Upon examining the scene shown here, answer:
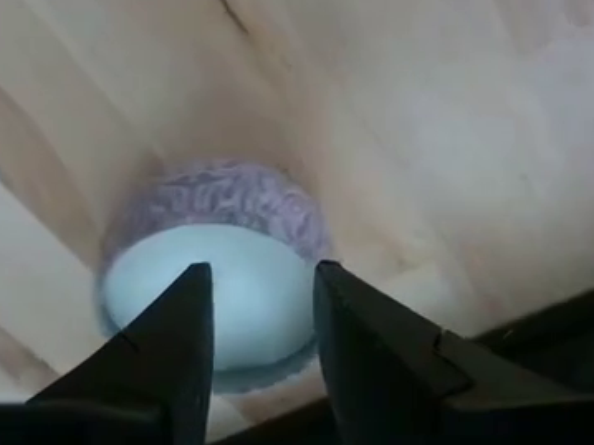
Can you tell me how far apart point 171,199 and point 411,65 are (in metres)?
0.068

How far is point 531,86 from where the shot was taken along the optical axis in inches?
5.61

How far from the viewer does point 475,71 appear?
0.139 metres

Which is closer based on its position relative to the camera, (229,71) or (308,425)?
(229,71)

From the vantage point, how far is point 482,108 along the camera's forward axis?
145mm

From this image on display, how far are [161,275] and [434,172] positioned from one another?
0.263 ft

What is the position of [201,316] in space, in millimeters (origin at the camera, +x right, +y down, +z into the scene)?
(-15, 14, 81)

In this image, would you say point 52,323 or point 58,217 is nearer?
point 58,217

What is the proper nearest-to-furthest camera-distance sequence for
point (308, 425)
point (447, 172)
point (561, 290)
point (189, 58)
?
point (189, 58), point (447, 172), point (561, 290), point (308, 425)

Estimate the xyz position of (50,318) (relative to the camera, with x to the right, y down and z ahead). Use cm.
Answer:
(-8.8, 3.4, 18.3)

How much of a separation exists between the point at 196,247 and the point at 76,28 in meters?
0.062

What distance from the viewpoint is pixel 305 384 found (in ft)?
0.668

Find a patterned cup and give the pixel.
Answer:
(220, 273)

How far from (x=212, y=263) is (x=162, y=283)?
0.015 m

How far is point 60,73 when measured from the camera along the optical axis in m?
0.132

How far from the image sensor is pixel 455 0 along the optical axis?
0.129m

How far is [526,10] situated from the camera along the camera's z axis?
0.131 m

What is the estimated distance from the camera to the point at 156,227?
0.129 metres
